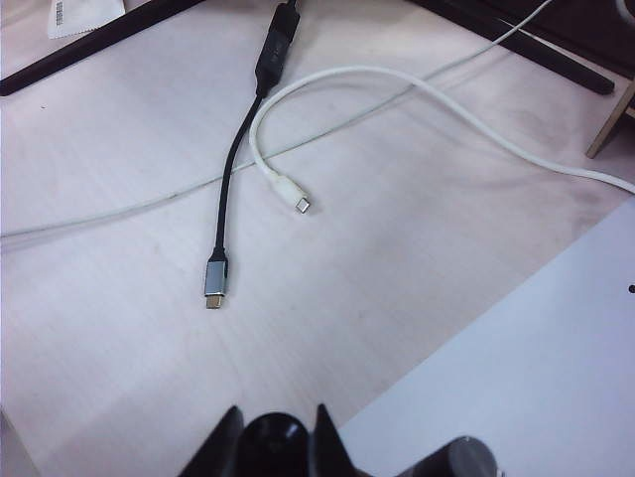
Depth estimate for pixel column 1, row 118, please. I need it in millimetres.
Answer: roughly 347 millimetres
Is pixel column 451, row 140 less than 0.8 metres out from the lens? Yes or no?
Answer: yes
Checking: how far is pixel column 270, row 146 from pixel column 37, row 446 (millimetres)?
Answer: roughly 218 millimetres
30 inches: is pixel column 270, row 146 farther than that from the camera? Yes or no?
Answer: no
